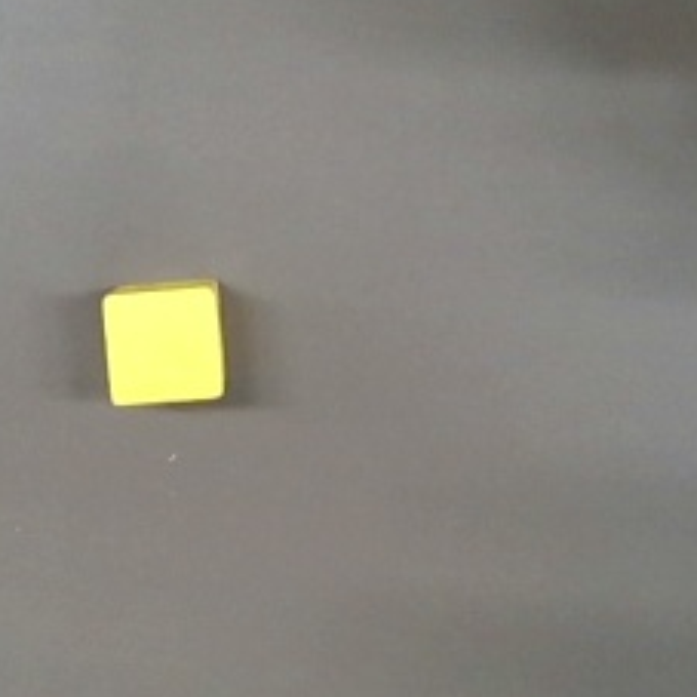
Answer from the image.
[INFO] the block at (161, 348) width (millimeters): 55
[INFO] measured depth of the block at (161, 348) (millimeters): 519
